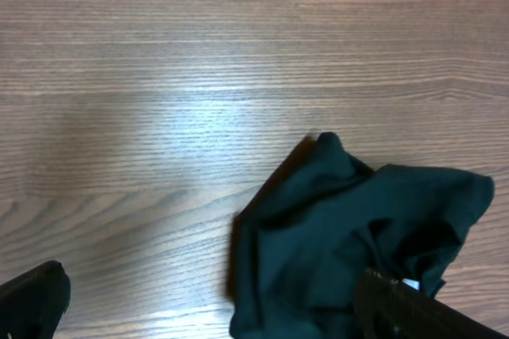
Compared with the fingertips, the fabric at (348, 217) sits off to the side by 128 millimetres right.
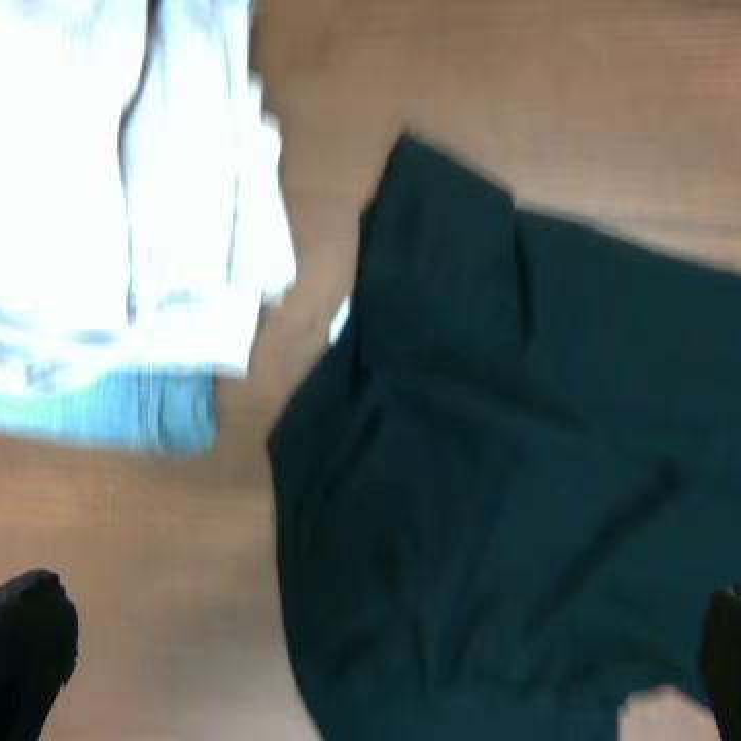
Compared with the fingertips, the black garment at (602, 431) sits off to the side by 142 millimetres right.
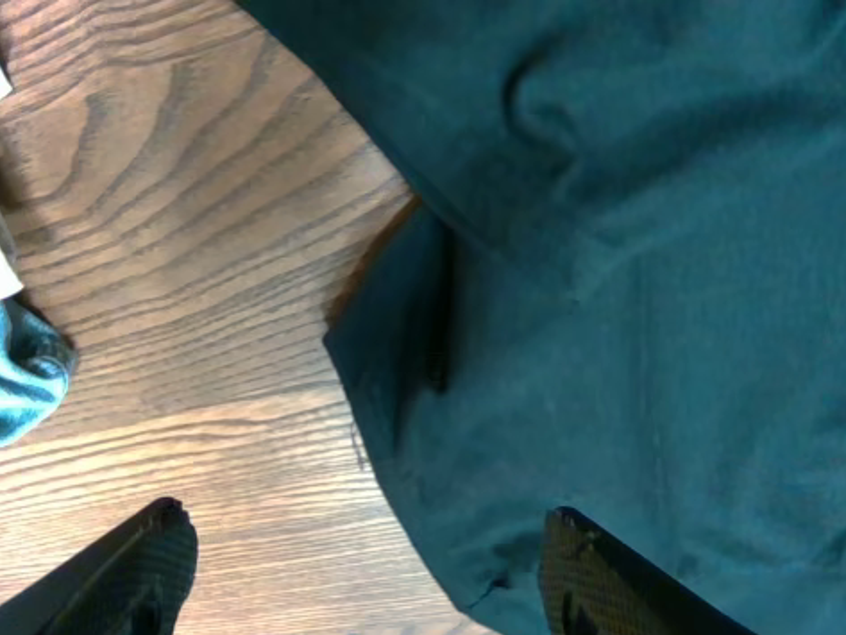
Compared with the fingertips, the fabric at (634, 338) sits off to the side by 96 millimetres right.
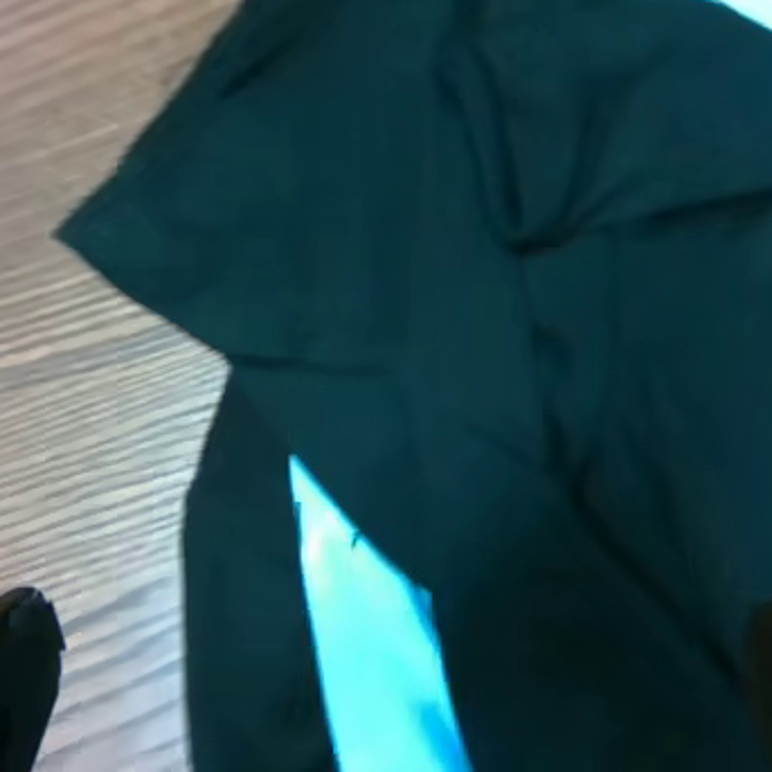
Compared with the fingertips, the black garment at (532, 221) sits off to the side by 40 millimetres right.
